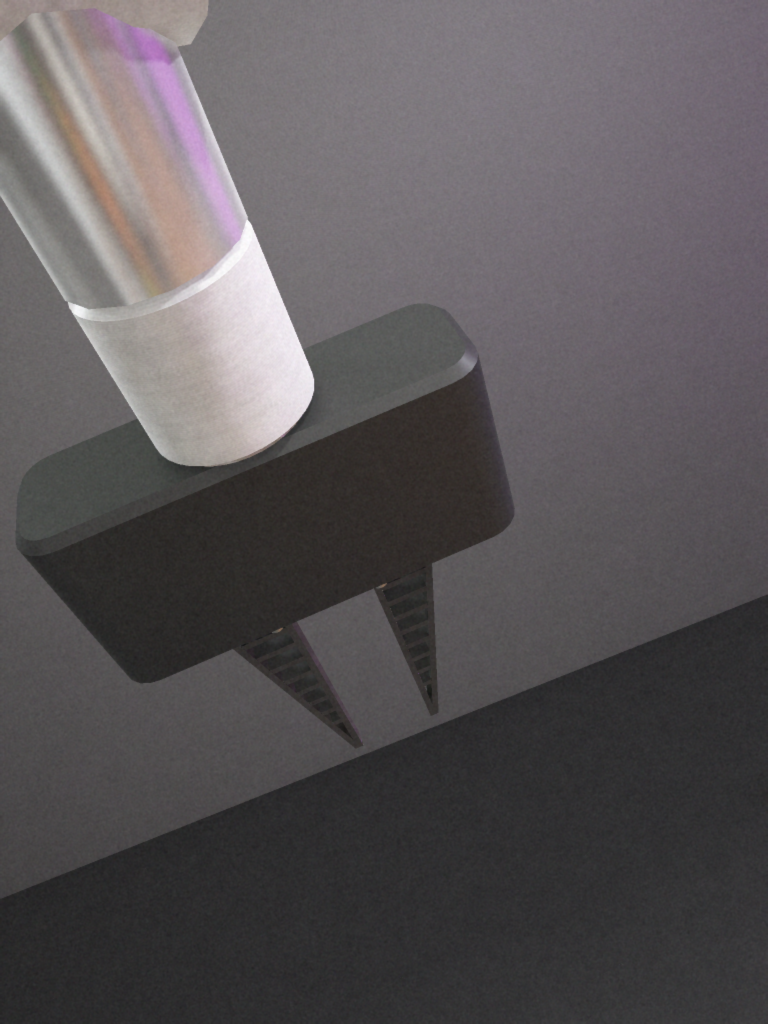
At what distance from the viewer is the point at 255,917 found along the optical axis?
1.75 meters

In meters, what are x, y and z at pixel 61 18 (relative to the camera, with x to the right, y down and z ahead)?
(-0.053, -0.082, 0.140)

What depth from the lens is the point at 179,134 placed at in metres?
0.16

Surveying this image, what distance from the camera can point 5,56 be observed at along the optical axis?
0.463ft

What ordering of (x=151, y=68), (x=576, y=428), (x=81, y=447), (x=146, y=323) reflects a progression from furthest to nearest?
(x=576, y=428)
(x=81, y=447)
(x=146, y=323)
(x=151, y=68)

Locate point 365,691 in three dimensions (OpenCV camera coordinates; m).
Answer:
(-0.048, 0.470, 2.217)

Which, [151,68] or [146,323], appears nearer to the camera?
[151,68]

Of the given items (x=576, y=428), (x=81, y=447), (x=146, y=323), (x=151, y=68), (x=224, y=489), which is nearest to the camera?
(x=151, y=68)

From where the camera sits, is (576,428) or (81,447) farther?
(576,428)

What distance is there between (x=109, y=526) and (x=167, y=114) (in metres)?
0.10

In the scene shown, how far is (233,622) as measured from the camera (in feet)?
0.80

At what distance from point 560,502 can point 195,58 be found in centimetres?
136.4

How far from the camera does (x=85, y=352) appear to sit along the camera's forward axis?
1.94 metres

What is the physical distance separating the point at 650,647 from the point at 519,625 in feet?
1.24

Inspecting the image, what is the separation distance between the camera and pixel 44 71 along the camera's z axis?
144mm

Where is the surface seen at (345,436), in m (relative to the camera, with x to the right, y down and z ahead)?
(-0.010, -0.019, 0.213)

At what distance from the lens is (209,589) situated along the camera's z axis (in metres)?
0.23

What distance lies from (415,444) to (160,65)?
4.10 inches

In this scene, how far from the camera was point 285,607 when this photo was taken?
0.24m

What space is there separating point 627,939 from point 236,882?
884 millimetres

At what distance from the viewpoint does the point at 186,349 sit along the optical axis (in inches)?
7.20

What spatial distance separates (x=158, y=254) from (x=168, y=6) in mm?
43
